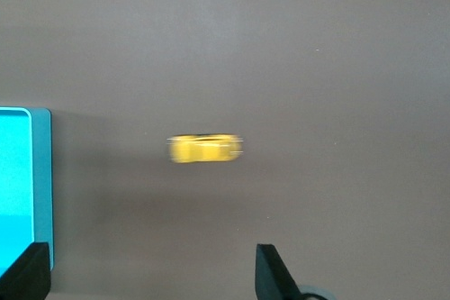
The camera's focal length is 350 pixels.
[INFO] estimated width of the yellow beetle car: 4.7 cm
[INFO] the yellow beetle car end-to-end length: 12.7 cm
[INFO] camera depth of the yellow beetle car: 60.4 cm
